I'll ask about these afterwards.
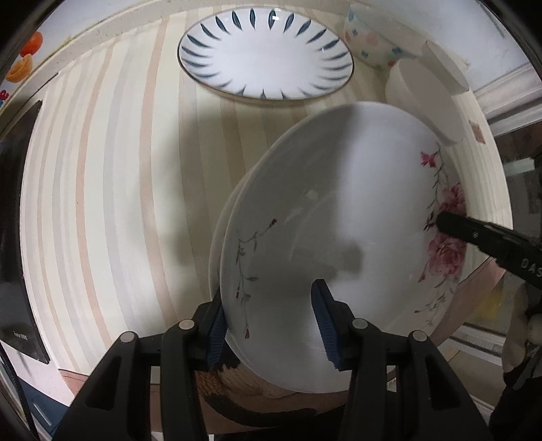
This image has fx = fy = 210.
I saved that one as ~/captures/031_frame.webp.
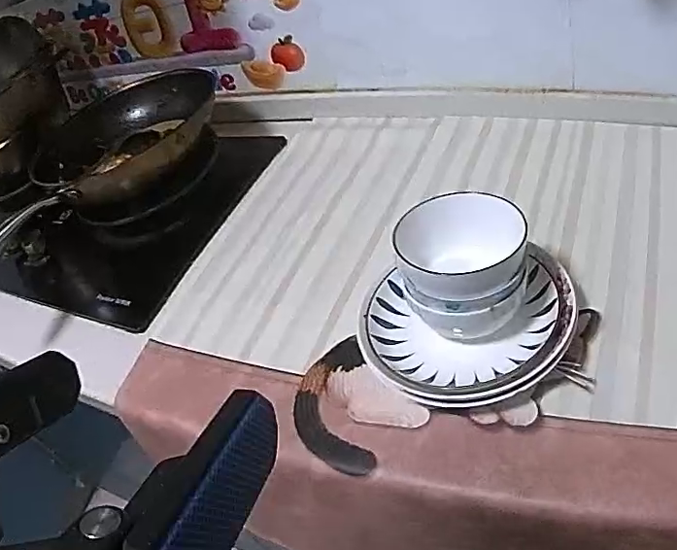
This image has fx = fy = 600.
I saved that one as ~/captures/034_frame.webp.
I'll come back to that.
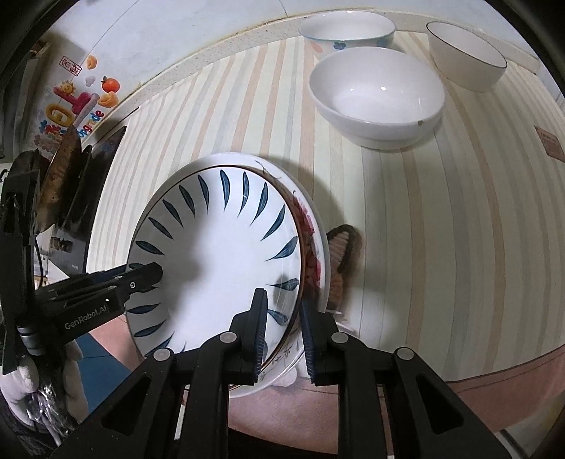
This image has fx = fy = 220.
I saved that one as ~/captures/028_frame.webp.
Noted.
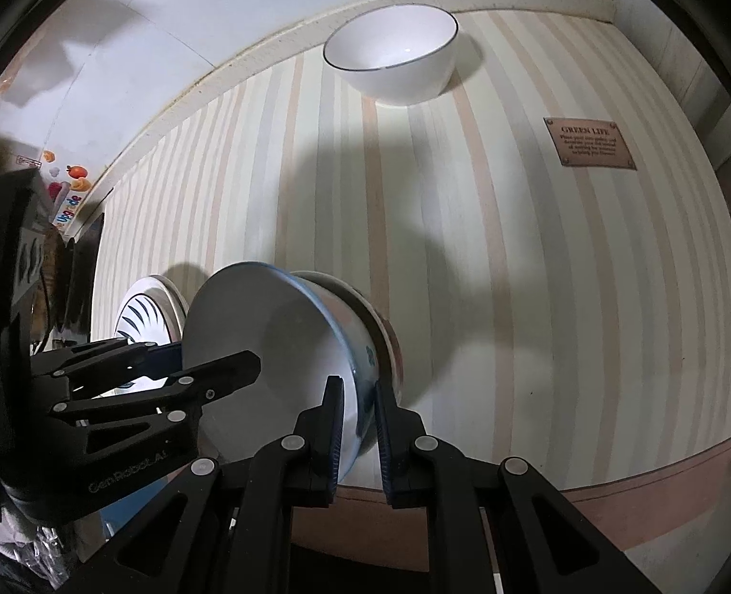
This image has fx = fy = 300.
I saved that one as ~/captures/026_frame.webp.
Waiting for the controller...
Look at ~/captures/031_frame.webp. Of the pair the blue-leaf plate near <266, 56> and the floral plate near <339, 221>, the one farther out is the blue-leaf plate.
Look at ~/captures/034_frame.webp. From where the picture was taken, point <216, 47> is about 98.3 cm away.
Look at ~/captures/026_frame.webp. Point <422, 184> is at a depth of 20.1 cm.
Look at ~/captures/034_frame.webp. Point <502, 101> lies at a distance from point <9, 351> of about 81.1 cm.
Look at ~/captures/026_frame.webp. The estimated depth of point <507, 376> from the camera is 16.6 cm.
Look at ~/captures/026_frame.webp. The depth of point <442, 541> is 4.2 cm.
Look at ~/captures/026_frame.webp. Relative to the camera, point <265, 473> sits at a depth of 6.1 cm.
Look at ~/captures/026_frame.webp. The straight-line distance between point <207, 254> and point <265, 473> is 27.2 cm.
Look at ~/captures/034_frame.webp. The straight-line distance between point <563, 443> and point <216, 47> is 84.3 cm.
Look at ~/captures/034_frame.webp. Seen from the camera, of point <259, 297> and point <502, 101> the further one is point <502, 101>.
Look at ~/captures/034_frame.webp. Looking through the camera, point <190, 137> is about 79.3 cm away.
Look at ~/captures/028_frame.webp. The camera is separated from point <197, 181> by 16.6 cm.
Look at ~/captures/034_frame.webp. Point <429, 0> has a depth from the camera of 76.9 cm.
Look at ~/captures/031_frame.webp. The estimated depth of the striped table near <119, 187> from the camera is 14.7 cm.
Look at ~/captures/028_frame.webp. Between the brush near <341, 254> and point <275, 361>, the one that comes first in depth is point <275, 361>.
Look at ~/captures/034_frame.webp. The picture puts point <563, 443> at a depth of 47.5 cm.
